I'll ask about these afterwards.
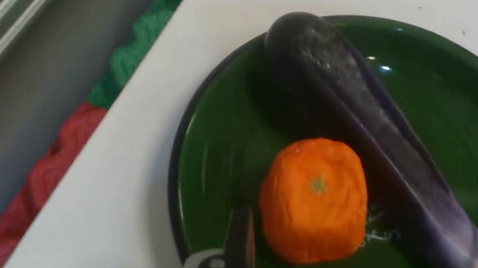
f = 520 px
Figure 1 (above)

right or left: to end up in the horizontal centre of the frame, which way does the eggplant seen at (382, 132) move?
left
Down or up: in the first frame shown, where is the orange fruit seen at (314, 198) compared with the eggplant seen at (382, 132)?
down
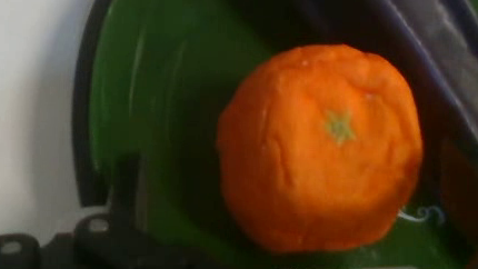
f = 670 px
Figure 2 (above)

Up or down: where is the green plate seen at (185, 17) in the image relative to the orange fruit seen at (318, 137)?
up
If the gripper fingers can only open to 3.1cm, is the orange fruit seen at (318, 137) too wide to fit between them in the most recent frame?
yes
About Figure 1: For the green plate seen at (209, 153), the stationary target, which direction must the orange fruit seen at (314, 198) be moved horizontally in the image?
left
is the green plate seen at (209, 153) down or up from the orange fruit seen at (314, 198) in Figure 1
up
